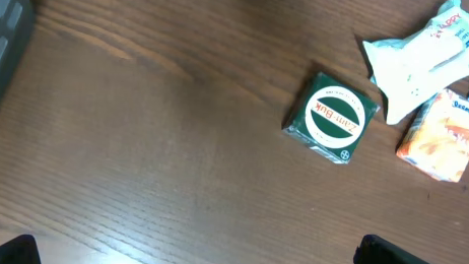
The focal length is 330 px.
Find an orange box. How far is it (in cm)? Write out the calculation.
Pixel: (444, 135)
Opposite edges: (423, 171), (465, 100)
Apparent size = √((465 − 423)² + (171 − 100)²) = 82 px
Physical size ≈ 7.6 cm
Depth = focal length × physical size / apparent size = 330 × 7.6 / 82 = 30.6 cm
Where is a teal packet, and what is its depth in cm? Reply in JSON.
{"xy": [423, 54], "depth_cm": 30.0}
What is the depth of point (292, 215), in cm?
31.4
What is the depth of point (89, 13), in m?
0.320
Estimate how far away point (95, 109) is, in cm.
31.3
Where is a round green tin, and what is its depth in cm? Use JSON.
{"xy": [332, 118], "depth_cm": 29.6}
